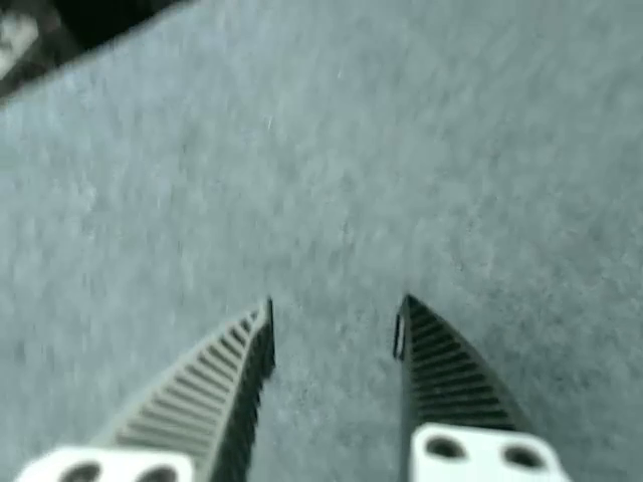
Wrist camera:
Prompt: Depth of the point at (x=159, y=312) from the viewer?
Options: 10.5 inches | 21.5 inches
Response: 10.5 inches

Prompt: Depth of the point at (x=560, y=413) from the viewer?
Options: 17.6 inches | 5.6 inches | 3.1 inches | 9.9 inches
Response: 9.9 inches

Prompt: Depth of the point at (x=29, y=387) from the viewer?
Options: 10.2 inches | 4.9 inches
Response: 10.2 inches

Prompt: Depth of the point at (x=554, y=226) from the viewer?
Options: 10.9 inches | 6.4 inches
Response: 10.9 inches

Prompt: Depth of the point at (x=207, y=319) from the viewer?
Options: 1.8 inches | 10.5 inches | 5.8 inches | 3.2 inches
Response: 10.5 inches

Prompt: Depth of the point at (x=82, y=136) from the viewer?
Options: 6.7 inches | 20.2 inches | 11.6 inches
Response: 11.6 inches

